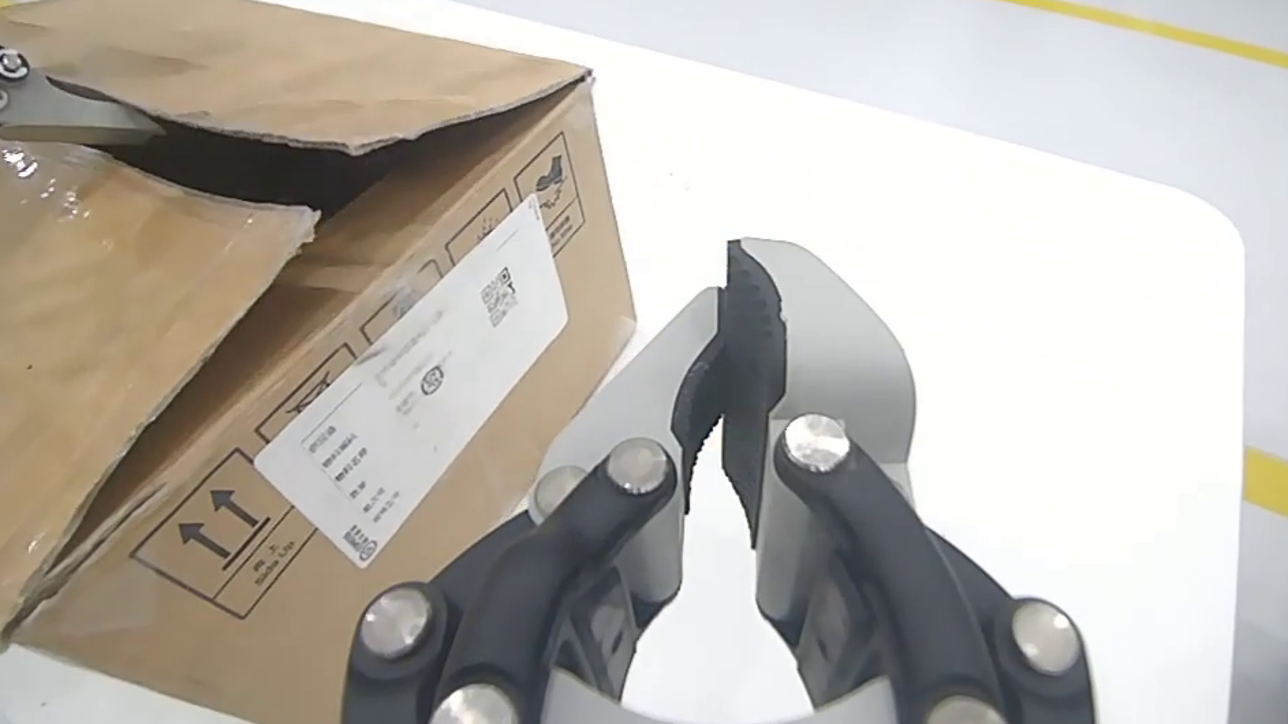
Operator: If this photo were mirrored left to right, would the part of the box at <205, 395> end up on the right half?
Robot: yes
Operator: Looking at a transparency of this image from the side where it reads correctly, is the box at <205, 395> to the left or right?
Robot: left
